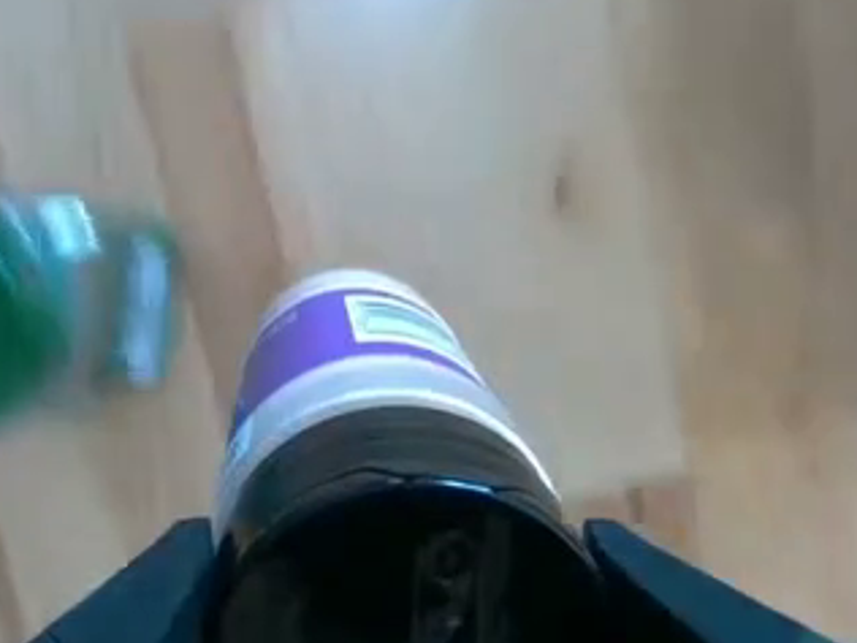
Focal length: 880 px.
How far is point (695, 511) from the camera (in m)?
0.265
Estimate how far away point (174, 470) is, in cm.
27.3
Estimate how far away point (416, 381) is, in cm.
11.4
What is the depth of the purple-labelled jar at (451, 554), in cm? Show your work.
Real span ≈ 3.9 cm
Endpoints: (217, 544), (591, 561)
Span in pixels = √((591 − 217)² + (561 − 544)²) = 374 px
Distance = focal length × real span ÷ span in pixels = 880 × 3.9 ÷ 374 = 9.2 cm
